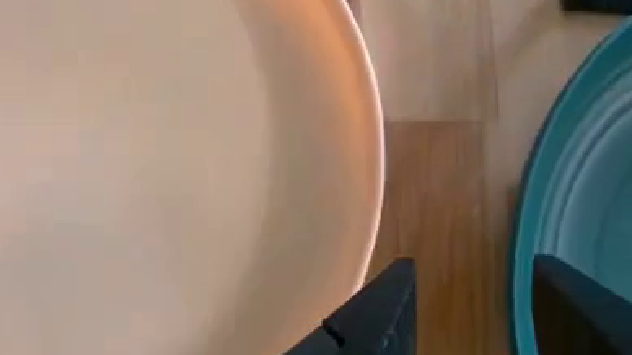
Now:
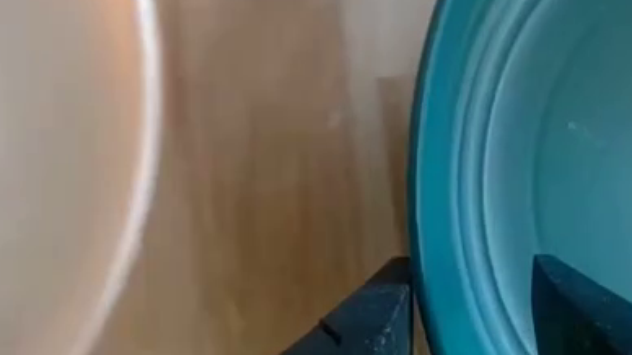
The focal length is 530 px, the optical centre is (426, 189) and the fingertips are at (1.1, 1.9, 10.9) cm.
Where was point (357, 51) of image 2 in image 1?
[492, 165]
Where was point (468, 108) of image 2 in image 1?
[550, 201]
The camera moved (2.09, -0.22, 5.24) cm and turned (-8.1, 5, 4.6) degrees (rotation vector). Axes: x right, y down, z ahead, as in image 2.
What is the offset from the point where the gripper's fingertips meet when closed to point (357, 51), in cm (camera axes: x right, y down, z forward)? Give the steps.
Same point in image 1: (492, 165)
Lens distortion: small
Corrected for the turn = (492, 165) rotated by (8.1, -5, -4.6) degrees = (441, 86)
Parallax in x = 441 − 357 = 84 px
Pixels from centre = 441 − 426 = 15 px
Depth = (focal length × move right − pixels from centre × move ahead) / parallax = (530 × 2.09 − 15 × 5.24) / 84 = (1107.7 − 78.6) / 84 = 1029.1 / 84 = 12.3 cm
Right of the camera = (x − centre x) × depth / focal length = (357 − 426) × 12.3 / 530 = -1.6 cm
Down from the camera = (y − centre y) × depth / focal length = (51 − 189) × 12.3 / 530 = -3.2 cm
Offset = (right, down, depth) − fingertips = (-1.6, -3.2, 12.3) − (1.1, 1.9, 10.9) = (-2.7, -5.1, 1.4) cm
Between the fingers? no
